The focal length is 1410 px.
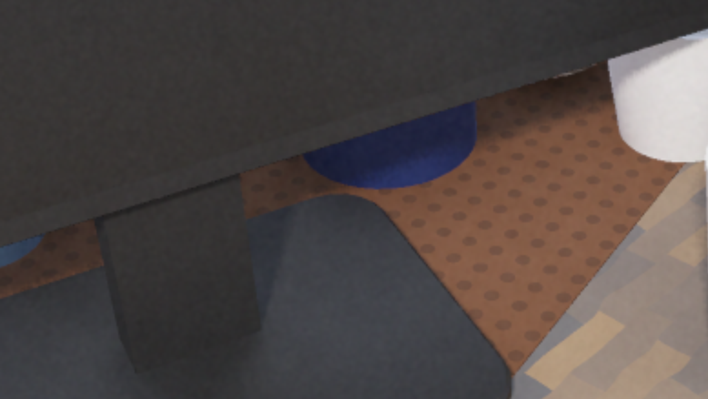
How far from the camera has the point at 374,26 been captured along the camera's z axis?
540 millimetres

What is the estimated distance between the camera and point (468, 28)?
0.559 metres

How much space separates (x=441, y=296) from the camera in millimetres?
620

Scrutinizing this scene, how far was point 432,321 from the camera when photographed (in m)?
0.607

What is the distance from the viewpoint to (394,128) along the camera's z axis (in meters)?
0.683

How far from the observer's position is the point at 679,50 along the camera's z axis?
0.652 metres

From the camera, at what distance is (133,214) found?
553 millimetres

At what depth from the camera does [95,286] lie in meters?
0.644

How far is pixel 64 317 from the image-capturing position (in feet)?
2.063
